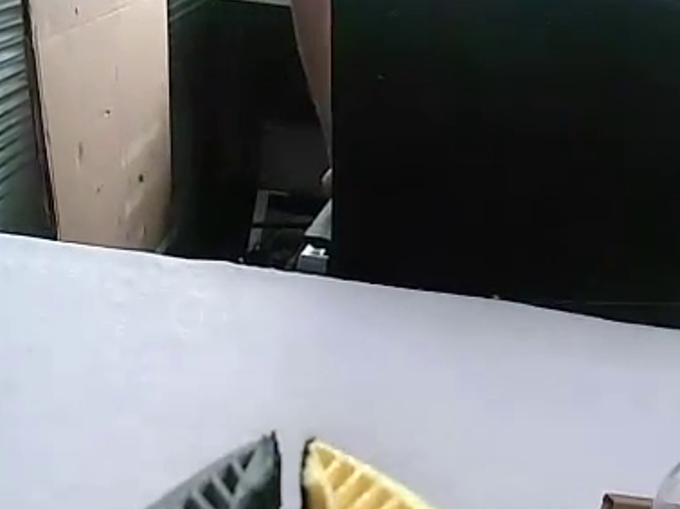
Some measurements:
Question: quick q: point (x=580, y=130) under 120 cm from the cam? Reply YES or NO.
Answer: YES

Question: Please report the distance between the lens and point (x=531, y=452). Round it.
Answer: From where the picture was taken, point (x=531, y=452) is about 39 cm away.

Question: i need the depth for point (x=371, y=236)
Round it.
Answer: Measured from the camera, point (x=371, y=236) is 70 cm away.

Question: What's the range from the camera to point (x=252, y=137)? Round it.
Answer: The distance between the lens and point (x=252, y=137) is 178 cm.

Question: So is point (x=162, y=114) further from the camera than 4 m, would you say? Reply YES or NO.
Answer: NO

